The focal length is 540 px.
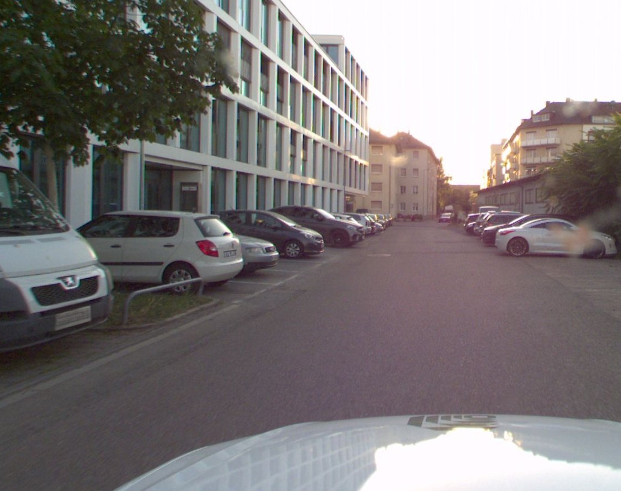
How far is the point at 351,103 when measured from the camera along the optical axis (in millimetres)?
55952

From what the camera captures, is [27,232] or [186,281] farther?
[186,281]

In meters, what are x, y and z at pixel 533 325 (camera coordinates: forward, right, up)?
(6.64, 2.91, -1.05)

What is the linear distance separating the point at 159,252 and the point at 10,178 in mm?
3240

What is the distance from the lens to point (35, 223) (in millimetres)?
6756

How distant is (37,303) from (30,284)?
0.19 metres

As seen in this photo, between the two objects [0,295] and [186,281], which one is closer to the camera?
[0,295]

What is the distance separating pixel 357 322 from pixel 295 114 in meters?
32.4

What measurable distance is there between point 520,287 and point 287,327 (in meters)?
4.97

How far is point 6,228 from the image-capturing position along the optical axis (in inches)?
254

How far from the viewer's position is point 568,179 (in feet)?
65.6

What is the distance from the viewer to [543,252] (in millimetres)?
18804

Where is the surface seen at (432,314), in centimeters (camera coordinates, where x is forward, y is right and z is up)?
(780, 182, -101)

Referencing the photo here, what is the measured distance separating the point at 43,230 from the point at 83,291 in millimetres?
838

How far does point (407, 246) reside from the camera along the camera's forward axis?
2354 centimetres

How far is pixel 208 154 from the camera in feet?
84.5

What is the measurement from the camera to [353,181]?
56443 mm

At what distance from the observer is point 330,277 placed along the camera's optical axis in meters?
13.1

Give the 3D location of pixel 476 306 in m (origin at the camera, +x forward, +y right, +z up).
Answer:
(8.21, 2.63, -0.97)

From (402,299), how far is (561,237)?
10.4 meters

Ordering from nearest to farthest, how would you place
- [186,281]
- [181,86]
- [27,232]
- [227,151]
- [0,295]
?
[0,295] → [27,232] → [186,281] → [181,86] → [227,151]

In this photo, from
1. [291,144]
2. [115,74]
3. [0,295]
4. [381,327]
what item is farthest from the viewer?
[291,144]

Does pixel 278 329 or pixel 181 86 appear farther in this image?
pixel 181 86
